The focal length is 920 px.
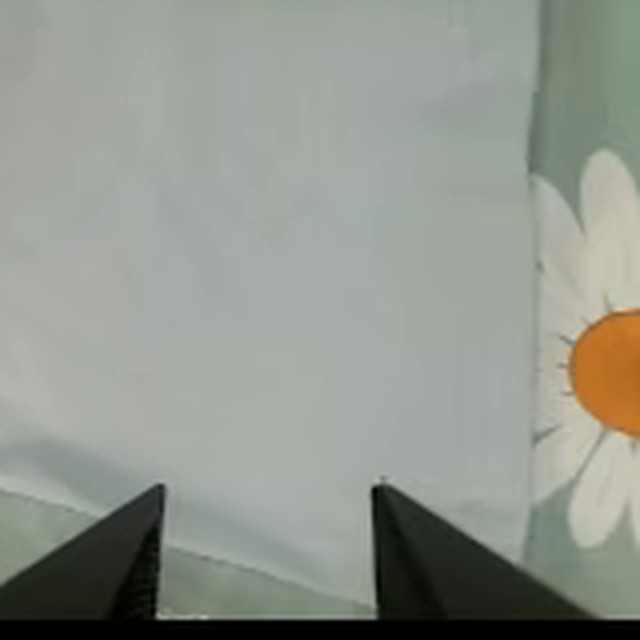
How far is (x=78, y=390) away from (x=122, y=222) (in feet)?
0.272

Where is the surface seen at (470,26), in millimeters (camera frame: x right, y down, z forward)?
(36, -70, 224)

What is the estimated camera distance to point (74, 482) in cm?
38.0

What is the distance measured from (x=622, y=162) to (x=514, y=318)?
0.052m

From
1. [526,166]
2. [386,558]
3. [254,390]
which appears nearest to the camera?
[386,558]

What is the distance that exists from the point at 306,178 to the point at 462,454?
0.318ft

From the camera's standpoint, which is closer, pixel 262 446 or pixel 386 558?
pixel 386 558

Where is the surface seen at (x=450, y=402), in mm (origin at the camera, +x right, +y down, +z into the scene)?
(39, 25, 278)

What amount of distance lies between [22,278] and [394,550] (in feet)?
0.697

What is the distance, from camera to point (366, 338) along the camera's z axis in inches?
11.03

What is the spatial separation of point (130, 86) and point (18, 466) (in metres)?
0.194

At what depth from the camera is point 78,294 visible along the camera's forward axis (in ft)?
1.074

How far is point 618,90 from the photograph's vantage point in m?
0.216

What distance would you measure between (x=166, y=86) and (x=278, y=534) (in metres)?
0.167

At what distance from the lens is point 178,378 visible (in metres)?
0.324

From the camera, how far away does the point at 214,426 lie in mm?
327

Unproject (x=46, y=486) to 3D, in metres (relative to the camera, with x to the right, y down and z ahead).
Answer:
(-0.119, 0.072, 0.391)

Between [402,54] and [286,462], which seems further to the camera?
[286,462]

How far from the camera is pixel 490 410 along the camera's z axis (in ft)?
0.894

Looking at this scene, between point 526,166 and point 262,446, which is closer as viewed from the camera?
point 526,166

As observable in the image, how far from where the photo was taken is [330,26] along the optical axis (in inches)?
9.41

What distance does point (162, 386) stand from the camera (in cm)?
32.9

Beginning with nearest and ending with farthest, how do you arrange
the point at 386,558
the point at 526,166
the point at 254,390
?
the point at 386,558
the point at 526,166
the point at 254,390
